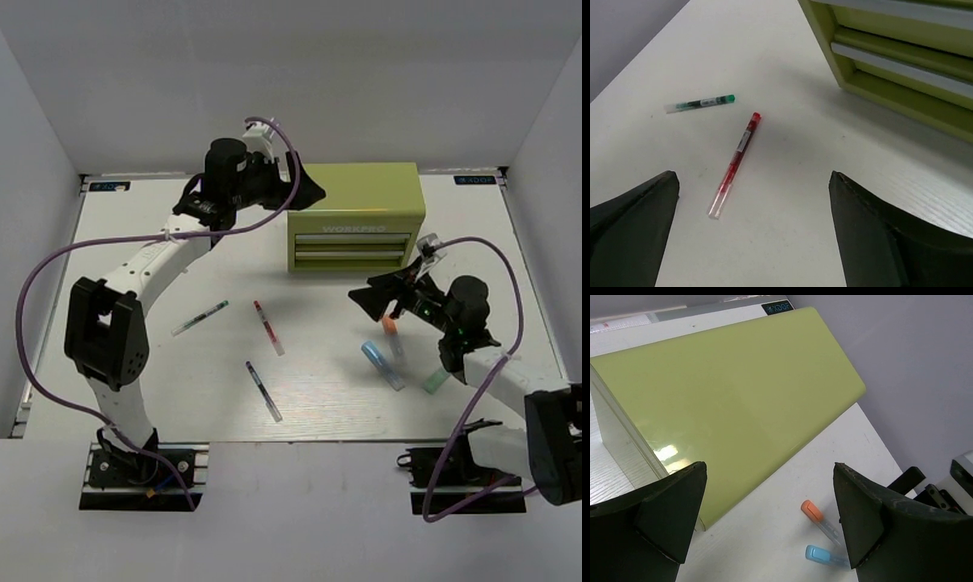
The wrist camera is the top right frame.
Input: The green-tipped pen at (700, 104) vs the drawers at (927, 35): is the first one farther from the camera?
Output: Yep
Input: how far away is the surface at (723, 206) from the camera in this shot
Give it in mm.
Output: 361 mm
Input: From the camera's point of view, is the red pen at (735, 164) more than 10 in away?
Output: Yep
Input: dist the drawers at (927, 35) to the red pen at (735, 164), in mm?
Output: 244 mm
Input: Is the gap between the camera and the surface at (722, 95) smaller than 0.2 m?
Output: Nope
